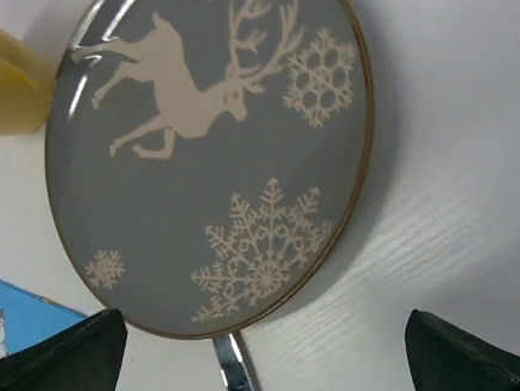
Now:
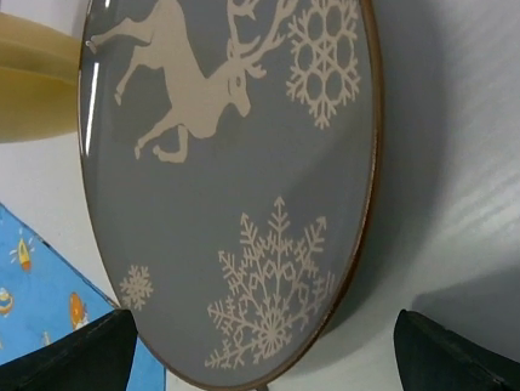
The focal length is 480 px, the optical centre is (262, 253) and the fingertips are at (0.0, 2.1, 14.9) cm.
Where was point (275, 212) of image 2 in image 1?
[268, 189]
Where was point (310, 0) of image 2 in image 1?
[311, 44]
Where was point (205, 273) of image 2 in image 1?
[188, 247]
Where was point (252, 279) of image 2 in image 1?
[243, 244]
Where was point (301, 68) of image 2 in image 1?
[298, 87]
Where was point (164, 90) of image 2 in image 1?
[152, 99]
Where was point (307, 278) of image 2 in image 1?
[301, 232]
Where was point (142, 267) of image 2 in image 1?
[111, 251]
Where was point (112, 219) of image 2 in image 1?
[76, 211]
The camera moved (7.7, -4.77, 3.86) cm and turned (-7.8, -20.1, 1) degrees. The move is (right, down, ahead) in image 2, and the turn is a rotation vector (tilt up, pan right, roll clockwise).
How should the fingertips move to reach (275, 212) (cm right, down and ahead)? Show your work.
Match in image 1: (268, 189)
Lens distortion: small
Without the rotation = (268, 189) rotated by (7.8, 20.1, -1) degrees = (446, 111)
Disparity in x = 446 - 275 = 171 px
Pixels from centre = 446 - 262 = 184 px
Depth = (focal length * move right - pixels from centre * move ahead) / disparity = (480 * 7.7 - 184 * 3.86) / 171 = (3696 - 710.24) / 171 = 2985.76 / 171 = 17.5 cm
Right of the camera = (x - centre x) * depth / focal length = (275 - 262) * 17.5 / 480 = 0.5 cm
Down from the camera = (y - centre y) * depth / focal length = (212 - 253) * 17.5 / 480 = -1.5 cm
Offset = (right, down, depth) - fingertips = (0.5, -1.5, 17.5) - (0.0, 2.1, 14.9) = (0.5, -3.6, 2.6) cm
Between the fingers? no
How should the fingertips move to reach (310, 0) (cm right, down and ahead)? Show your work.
Match in image 1: (311, 44)
Lens distortion: small
Without the rotation = (311, 44) rotated by (7.8, 20.1, -1) degrees = (502, -71)
Disparity in x = 502 - 310 = 192 px
Pixels from centre = 502 - 262 = 240 px
Depth = (focal length * move right - pixels from centre * move ahead) / disparity = (480 * 7.7 - 240 * 3.86) / 192 = (3696 - 926.4) / 192 = 2769.6 / 192 = 14.4 cm
Right of the camera = (x - centre x) * depth / focal length = (310 - 262) * 14.4 / 480 = 1.4 cm
Down from the camera = (y - centre y) * depth / focal length = (0 - 253) * 14.4 / 480 = -7.6 cm
Offset = (right, down, depth) - fingertips = (1.4, -7.6, 14.4) - (0.0, 2.1, 14.9) = (1.4, -9.7, -0.5) cm
Between the fingers? no
